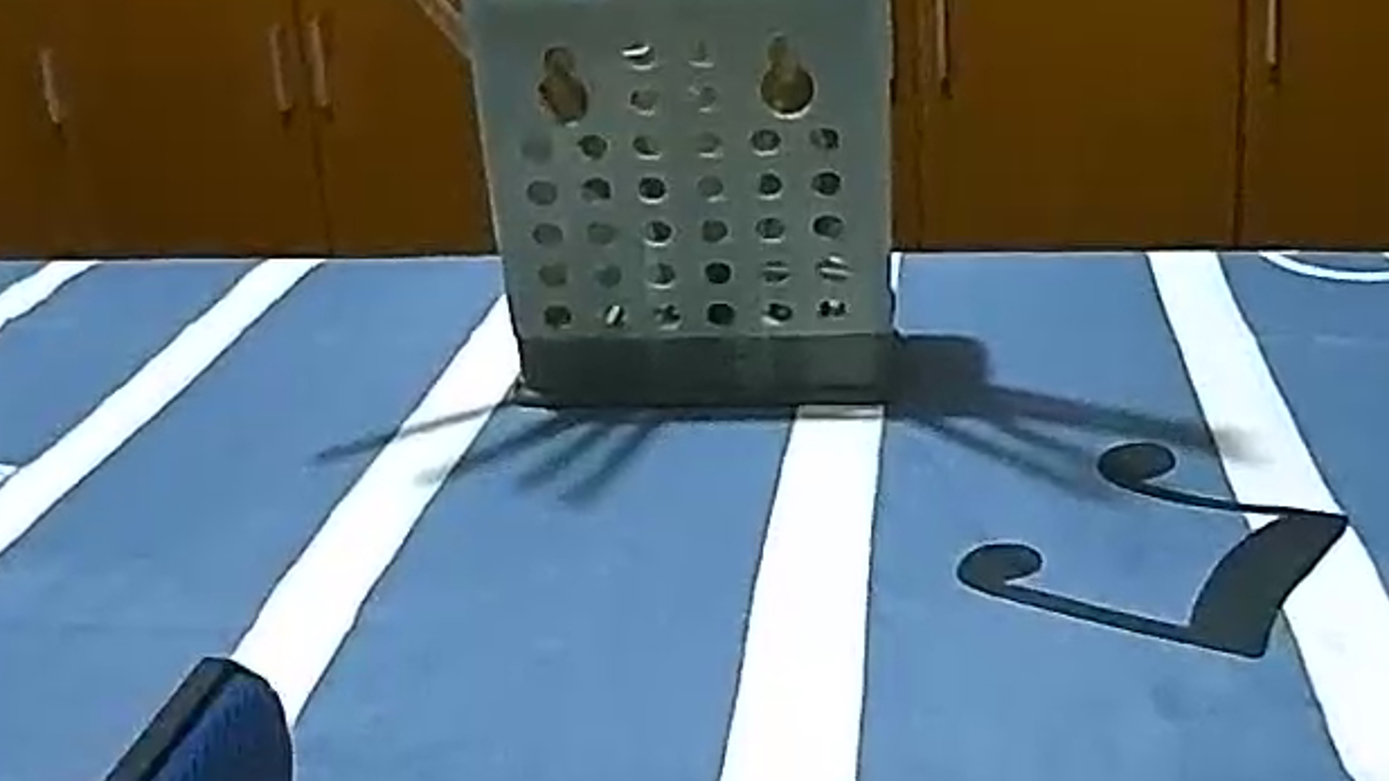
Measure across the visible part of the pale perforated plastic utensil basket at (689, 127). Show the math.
Real span ≈ 13.0 cm
Edge pixels: (486, 174), (889, 170)
Apparent span = √((889 - 486)² + (174 - 170)²) = 403 px
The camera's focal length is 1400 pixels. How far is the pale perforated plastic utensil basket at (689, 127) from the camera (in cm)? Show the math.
Depth = focal length · real span / apparent span = 1400 · 13.0 / 403 = 45.2 cm
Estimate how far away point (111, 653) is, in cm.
31.7
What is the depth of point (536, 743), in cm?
29.3
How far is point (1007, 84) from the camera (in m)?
1.606
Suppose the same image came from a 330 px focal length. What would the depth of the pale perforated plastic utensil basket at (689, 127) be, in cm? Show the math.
Depth = focal length · real span / apparent span = 330 · 13.0 / 403 = 10.6 cm
